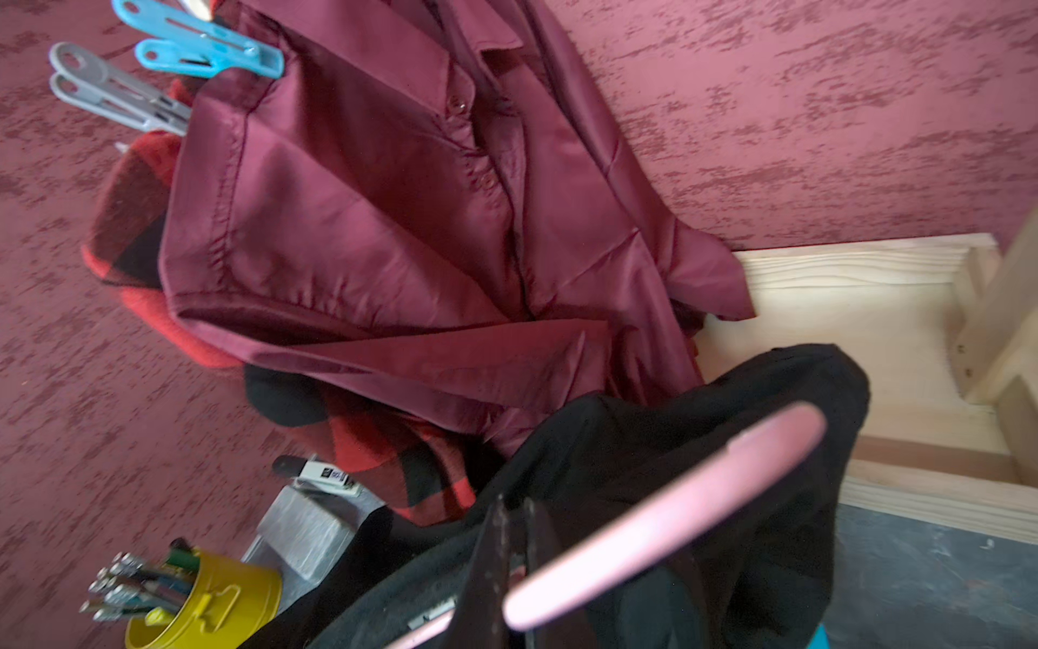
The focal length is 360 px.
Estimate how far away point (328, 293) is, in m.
0.199
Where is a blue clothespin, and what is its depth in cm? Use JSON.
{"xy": [196, 48], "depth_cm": 16.1}
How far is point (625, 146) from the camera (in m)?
0.410
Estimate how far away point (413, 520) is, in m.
0.255
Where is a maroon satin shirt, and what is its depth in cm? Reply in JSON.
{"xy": [452, 152], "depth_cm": 27.2}
